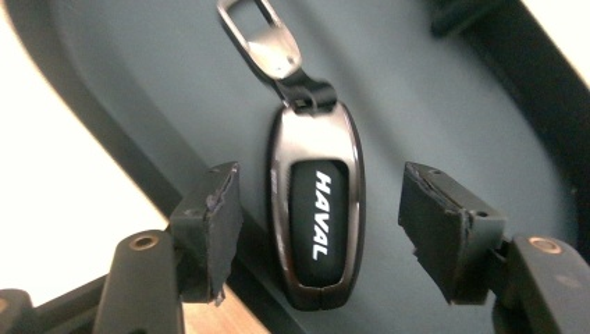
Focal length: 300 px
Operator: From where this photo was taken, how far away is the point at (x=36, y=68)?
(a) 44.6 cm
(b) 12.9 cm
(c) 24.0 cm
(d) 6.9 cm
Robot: (b) 12.9 cm
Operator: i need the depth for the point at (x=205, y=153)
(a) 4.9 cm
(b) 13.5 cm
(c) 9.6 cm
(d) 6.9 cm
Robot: (b) 13.5 cm
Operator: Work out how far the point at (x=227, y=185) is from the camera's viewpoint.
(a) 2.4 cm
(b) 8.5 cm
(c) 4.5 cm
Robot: (b) 8.5 cm
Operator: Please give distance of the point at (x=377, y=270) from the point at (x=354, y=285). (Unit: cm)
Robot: 1.8 cm
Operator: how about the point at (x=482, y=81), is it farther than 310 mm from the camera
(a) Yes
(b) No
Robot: (b) No
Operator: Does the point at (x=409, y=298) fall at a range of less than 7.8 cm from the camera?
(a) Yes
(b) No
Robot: (b) No
